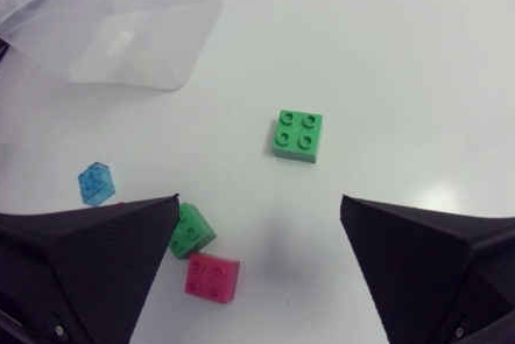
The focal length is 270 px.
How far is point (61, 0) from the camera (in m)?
0.271
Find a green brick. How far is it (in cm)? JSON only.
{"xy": [298, 133], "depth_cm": 18.7}
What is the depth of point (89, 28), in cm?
33.6
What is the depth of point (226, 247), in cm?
18.4
